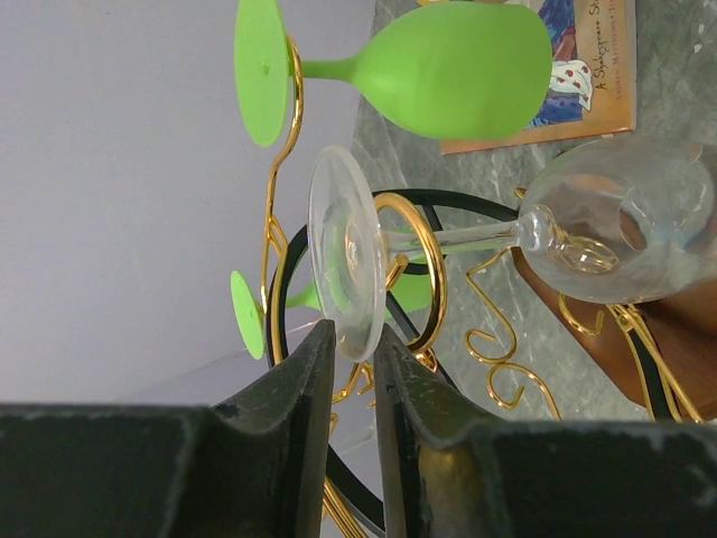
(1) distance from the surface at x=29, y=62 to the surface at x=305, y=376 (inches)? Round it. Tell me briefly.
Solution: The 3D distance between the surface at x=29, y=62 and the surface at x=305, y=376 comes to 17 inches.
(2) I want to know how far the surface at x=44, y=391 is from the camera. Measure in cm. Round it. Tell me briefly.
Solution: The distance between the lens and the surface at x=44, y=391 is 60 centimeters.
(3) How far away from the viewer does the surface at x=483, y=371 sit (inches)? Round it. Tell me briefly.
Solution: The distance from the camera to the surface at x=483, y=371 is 20 inches.
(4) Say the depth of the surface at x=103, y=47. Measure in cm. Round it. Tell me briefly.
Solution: From the viewpoint of this photo, the surface at x=103, y=47 is 40 centimeters away.
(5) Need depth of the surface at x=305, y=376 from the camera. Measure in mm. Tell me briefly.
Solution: The surface at x=305, y=376 has a depth from the camera of 94 millimeters.
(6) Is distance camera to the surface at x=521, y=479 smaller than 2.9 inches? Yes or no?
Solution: yes
